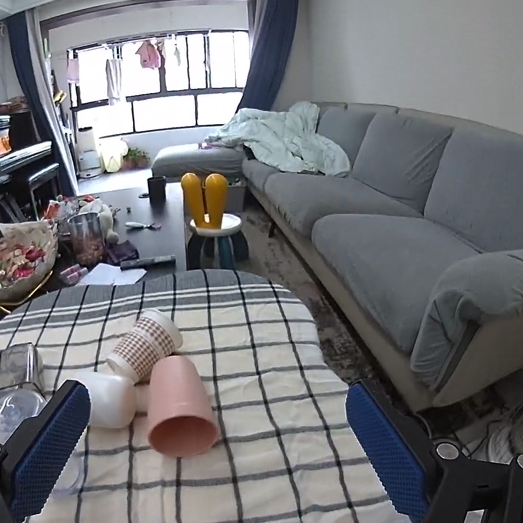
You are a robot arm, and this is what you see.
Q1. Give me the width of the pink cup at [179, 412], please.
A1. 2.6 inches

Q2. which is deeper the white cup at [110, 398] or the grey sofa at [423, 224]
A2. The grey sofa

Q3. Estimate how far from the lens the pink cup at [179, 412] is.
A3. 11.5 inches

